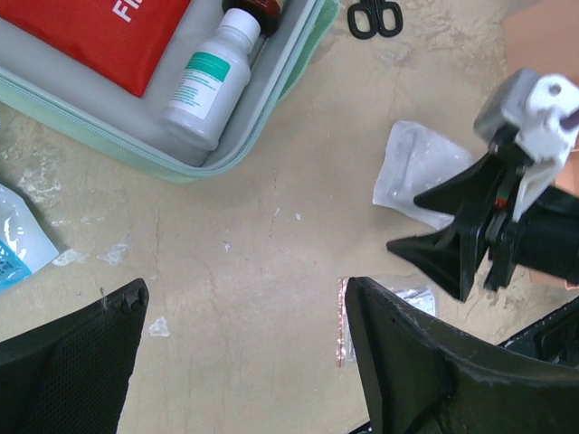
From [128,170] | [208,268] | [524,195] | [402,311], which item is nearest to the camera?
[402,311]

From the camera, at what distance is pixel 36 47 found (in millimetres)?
252

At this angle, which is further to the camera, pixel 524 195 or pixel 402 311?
pixel 524 195

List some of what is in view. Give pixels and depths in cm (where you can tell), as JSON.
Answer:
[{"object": "medicine kit", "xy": [66, 122], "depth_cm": 22.2}, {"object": "scissors", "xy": [374, 16]}, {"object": "red pouch", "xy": [93, 32], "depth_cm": 25.4}, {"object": "peach rack", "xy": [555, 36], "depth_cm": 41.3}]

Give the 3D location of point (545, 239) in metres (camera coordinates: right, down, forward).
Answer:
(0.163, 0.014, 0.252)

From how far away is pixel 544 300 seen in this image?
521 millimetres

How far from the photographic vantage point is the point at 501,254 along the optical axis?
262 mm

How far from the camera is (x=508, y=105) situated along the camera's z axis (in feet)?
0.674

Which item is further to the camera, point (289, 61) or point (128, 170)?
point (128, 170)

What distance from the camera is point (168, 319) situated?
311 millimetres

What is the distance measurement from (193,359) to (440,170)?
316 millimetres

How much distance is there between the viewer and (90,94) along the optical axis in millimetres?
268

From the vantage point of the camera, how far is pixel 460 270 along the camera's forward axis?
280mm

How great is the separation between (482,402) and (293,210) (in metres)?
0.291

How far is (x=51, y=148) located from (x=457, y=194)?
31.8 cm

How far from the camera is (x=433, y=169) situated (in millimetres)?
424

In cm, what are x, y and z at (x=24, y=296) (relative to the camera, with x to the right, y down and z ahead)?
(-18.8, 5.6, 26.6)

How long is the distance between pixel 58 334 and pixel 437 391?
0.285ft
